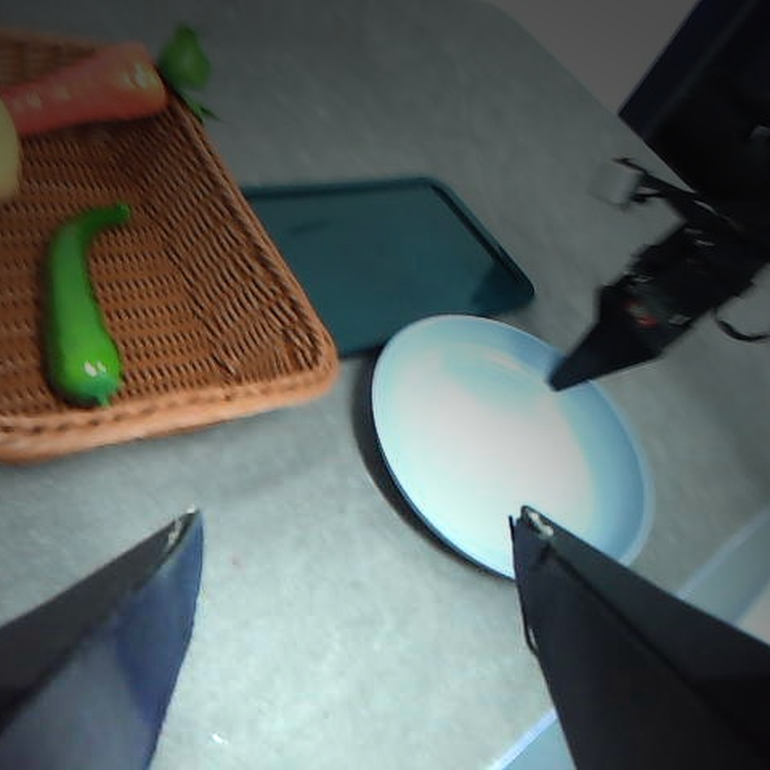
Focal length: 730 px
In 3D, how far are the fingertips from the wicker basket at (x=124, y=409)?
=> Around 19.9 cm, I'd say.
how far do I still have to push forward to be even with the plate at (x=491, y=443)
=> It's 33.6 cm.
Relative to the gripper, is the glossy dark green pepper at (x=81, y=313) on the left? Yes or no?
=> yes
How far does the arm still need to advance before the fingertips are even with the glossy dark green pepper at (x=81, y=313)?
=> I'd say 22.9 cm.
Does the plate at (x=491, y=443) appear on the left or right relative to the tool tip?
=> Hmm, right.
